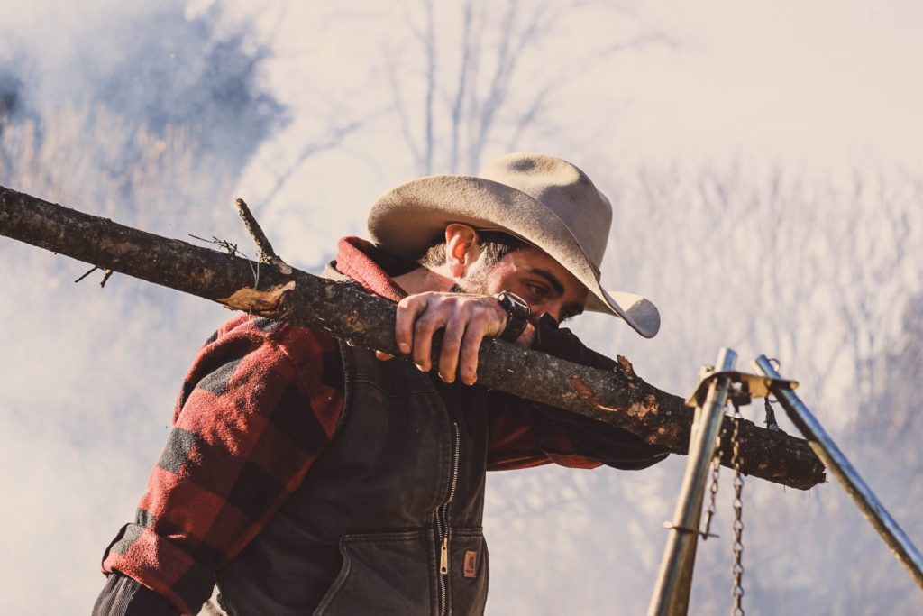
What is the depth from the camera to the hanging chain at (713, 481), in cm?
201.4
